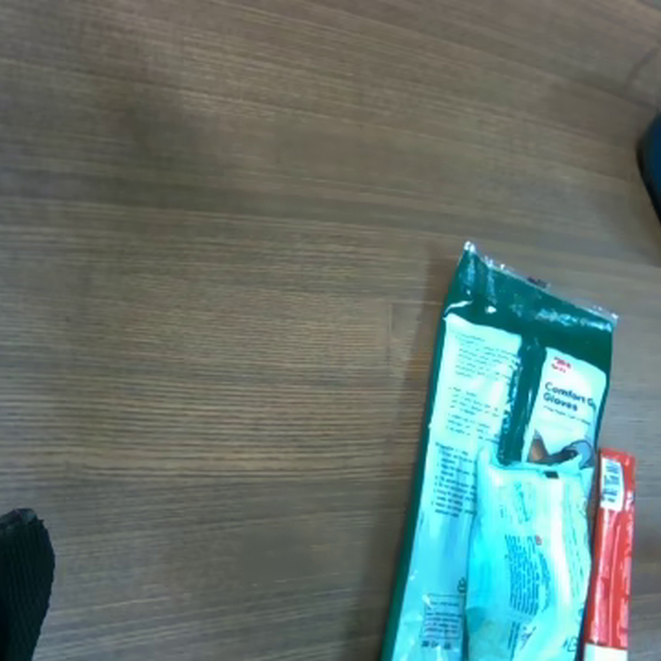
Relative to my fingers, the green packet is on my right.
Measured from the camera, the green packet is 37.1 centimeters away.
